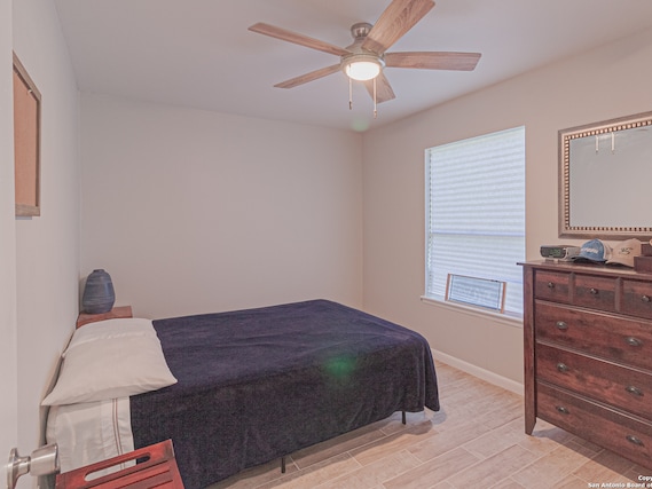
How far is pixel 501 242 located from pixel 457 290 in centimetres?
64

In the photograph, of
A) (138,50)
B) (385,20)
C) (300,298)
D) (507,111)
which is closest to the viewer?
(385,20)

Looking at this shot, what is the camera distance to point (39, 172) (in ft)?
4.66

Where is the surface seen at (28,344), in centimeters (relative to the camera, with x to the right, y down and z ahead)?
(-103, 35, 125)

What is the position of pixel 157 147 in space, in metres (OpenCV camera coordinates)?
(-1.57, -0.91, 3.39)

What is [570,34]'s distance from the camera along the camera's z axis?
88.0 inches

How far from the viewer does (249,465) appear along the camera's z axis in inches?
72.9

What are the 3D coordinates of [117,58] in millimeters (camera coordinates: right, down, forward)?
(-1431, -1274, 2483)

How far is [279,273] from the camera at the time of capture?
13.4 feet

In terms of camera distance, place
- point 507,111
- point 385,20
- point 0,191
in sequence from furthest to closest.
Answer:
point 507,111 → point 385,20 → point 0,191

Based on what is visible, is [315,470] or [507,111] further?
[507,111]

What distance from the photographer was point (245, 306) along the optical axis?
388cm

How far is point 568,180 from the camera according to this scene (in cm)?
259

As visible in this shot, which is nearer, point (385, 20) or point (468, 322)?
point (385, 20)

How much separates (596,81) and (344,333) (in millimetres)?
2365

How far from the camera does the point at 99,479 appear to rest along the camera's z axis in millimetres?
1199

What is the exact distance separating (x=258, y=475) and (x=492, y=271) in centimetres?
245

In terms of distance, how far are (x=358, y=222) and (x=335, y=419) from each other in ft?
9.37

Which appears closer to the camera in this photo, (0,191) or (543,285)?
(0,191)

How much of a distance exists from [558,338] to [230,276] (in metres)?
2.87

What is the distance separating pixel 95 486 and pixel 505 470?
2.02m

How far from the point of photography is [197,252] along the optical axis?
3613 millimetres

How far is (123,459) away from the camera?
1237 millimetres
